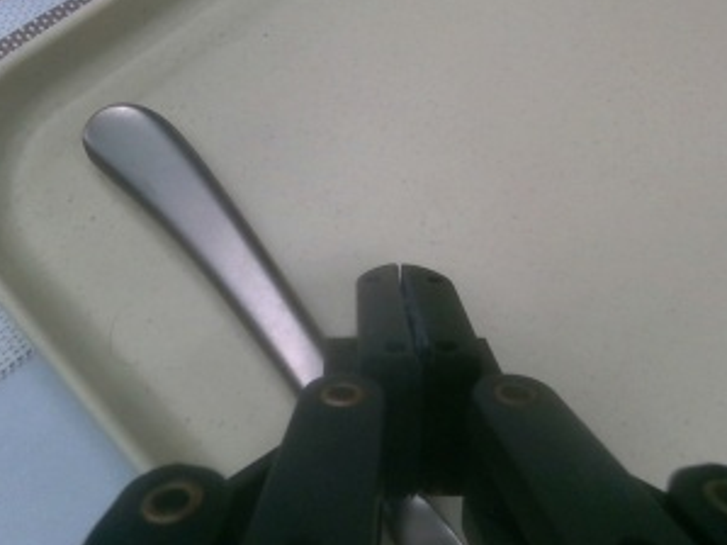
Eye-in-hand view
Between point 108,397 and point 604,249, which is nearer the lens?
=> Point 108,397
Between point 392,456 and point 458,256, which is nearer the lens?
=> Point 392,456
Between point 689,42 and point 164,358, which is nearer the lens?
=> Point 164,358
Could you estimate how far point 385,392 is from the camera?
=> 75 millimetres
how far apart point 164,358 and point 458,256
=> 68 millimetres
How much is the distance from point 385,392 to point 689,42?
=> 135 millimetres
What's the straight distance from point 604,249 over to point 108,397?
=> 113 millimetres
